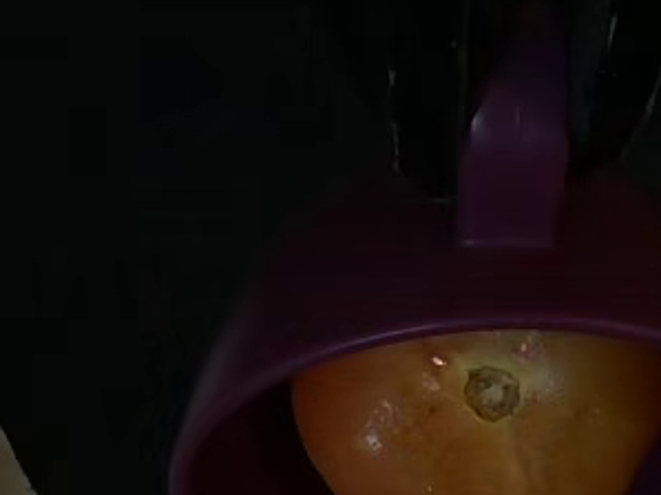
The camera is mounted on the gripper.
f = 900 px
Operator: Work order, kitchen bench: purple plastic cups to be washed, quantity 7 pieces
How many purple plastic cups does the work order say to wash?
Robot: The work order says to wash 7 pieces.
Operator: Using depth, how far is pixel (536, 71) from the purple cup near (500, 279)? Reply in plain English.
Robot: Just about 2.2 centimetres.
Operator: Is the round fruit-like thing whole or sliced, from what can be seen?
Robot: It looks whole.
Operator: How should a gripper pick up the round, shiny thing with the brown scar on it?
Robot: Grip it gently around its sides so the skin doesn't get bruised or split.
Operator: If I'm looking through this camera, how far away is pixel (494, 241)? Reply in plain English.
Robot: About 9.8 centimetres.
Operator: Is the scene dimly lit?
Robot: Yes, it's quite dark.
